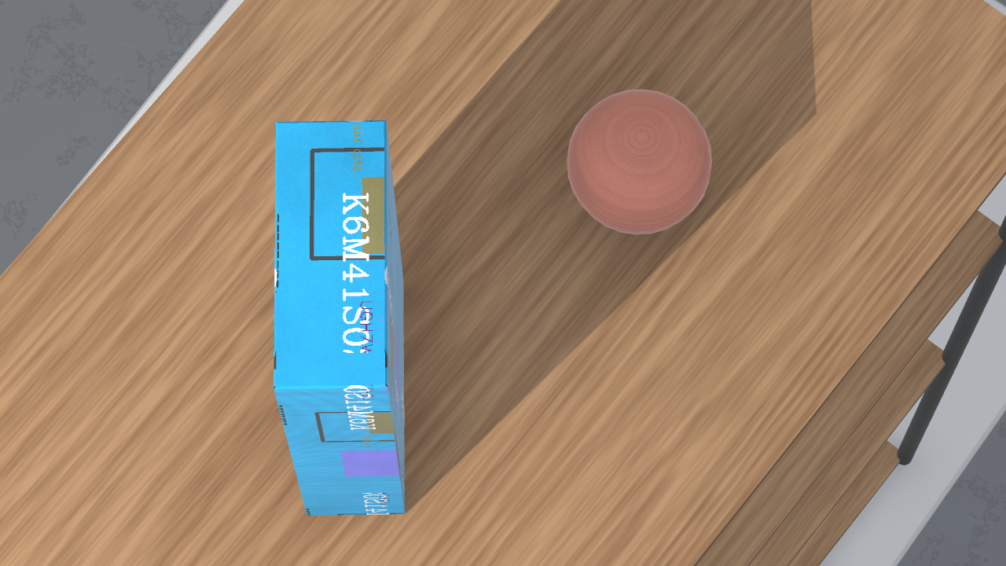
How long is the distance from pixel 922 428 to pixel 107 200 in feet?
2.186

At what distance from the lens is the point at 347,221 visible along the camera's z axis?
1070 mm

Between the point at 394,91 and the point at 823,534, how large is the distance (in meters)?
0.655

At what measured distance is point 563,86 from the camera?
1.279m

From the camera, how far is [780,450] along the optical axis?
1232mm

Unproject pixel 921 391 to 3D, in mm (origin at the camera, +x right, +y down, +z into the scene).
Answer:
(220, 57, 1663)

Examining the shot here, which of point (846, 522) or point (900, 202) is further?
point (846, 522)

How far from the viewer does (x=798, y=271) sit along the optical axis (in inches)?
49.39

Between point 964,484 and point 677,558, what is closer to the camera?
point 677,558

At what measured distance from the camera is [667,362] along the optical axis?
1.243 meters

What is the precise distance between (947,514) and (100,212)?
5.066ft

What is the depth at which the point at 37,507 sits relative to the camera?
1.226 m

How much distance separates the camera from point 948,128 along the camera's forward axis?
1.273 m

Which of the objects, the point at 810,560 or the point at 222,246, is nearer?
the point at 222,246

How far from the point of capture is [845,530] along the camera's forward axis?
6.066ft

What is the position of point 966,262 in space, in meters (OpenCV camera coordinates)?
(0.216, -0.009, 1.470)

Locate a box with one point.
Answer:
(339, 316)

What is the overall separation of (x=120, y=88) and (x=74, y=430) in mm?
1603
